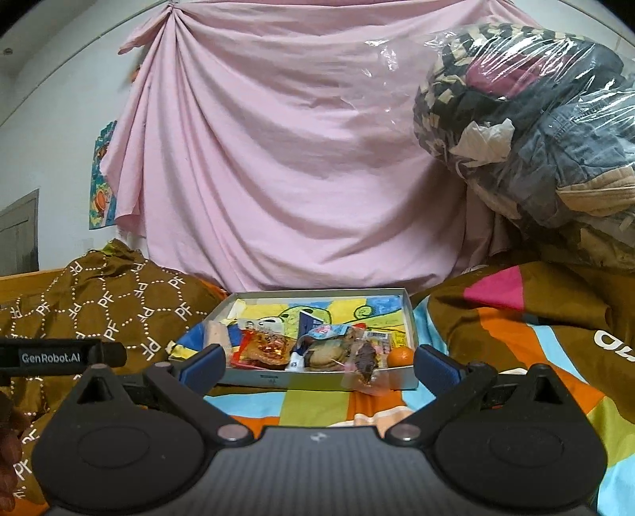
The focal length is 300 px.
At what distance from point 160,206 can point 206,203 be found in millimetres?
132

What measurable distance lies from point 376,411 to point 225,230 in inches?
19.44

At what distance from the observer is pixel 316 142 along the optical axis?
1.961 feet

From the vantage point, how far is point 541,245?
405 mm

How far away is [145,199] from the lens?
2.066 ft

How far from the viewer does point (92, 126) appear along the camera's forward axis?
738mm

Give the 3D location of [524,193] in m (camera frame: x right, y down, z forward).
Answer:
(0.288, -0.117, 0.332)

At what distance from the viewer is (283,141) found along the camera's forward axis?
60.7cm

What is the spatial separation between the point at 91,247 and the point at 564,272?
4.067 ft

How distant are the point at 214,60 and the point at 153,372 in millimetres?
852

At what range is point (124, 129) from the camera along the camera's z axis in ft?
2.02

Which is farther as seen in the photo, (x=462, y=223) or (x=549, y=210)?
(x=462, y=223)

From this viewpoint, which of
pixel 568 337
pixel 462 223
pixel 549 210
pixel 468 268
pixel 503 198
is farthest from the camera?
pixel 462 223

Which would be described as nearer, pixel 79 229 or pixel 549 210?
pixel 549 210

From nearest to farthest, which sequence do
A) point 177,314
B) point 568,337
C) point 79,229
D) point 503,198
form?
point 568,337 → point 503,198 → point 177,314 → point 79,229

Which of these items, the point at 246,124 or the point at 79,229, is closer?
the point at 246,124

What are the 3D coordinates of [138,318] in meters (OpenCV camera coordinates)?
(-0.301, 0.071, 0.416)

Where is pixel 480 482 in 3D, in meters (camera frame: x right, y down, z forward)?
(0.028, 0.036, 0.037)

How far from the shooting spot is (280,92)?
621mm

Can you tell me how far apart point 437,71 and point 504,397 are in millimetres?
458

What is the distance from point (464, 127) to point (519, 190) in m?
0.12

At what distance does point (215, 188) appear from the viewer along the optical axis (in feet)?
2.08

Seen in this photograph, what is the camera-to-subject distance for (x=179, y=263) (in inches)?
25.39
